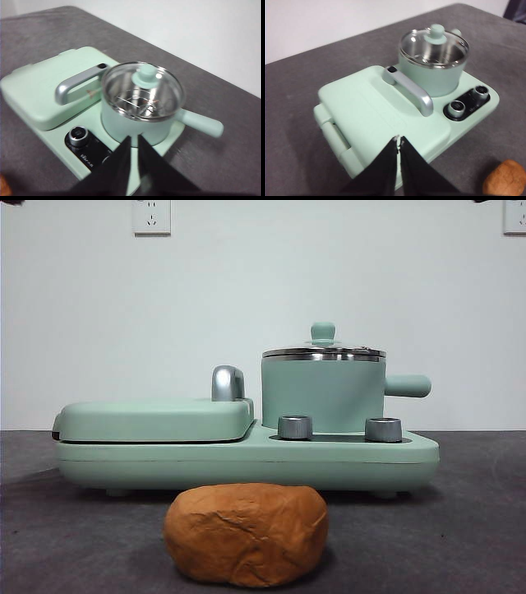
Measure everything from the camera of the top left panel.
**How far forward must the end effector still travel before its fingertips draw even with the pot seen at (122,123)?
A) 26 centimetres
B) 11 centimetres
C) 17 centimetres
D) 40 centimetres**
C)

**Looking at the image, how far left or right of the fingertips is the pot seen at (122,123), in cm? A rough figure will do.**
left 2 centimetres

